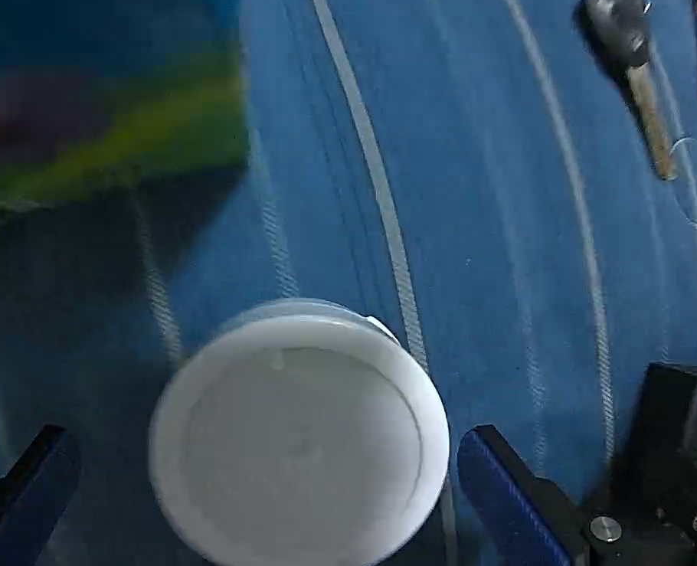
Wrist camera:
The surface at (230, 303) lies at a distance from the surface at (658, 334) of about 14 cm.
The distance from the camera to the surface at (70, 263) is 11 cm.
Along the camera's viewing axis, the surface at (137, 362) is 11 cm out.
